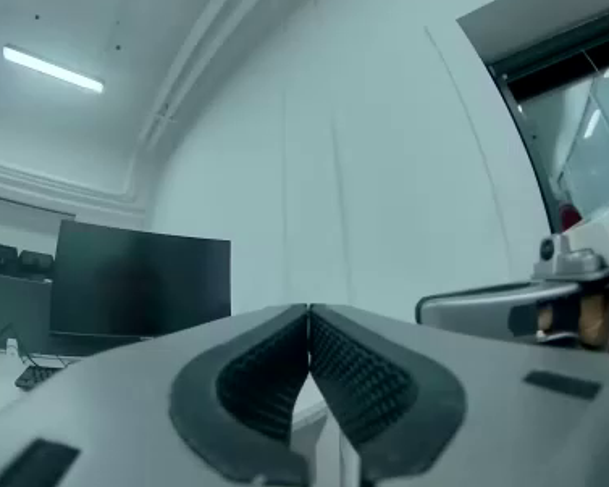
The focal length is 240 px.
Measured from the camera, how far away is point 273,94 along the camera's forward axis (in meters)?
1.215

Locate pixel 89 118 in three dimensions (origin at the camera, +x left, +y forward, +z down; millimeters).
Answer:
(3259, 2589, -1665)

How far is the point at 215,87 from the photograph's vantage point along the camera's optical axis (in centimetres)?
179.6

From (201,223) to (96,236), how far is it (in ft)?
3.754

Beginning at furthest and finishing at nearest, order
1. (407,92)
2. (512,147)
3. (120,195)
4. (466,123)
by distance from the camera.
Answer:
1. (120,195)
2. (407,92)
3. (466,123)
4. (512,147)

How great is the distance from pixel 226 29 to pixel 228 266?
6.892ft

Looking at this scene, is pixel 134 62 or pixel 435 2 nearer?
pixel 435 2

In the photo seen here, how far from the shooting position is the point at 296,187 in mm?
1058

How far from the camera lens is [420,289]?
67.6cm

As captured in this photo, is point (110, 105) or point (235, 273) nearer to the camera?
point (235, 273)

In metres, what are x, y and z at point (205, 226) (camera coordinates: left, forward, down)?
(0.727, 1.738, -0.106)

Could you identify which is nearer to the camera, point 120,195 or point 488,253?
point 488,253

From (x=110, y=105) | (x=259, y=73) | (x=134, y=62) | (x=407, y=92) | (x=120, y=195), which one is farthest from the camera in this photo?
(x=120, y=195)

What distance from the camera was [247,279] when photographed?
51.37 inches

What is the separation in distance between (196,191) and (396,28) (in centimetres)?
183.2

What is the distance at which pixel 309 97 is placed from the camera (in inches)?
39.64

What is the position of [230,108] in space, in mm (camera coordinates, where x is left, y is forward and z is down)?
(566, 1577, -986)

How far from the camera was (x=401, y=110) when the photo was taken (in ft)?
2.272

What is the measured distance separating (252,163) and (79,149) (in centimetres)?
348.2

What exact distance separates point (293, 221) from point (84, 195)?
3.636 m

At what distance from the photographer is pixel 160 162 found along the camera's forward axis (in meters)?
3.108

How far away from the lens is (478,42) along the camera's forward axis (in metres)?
0.459

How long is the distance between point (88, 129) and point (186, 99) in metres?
1.937
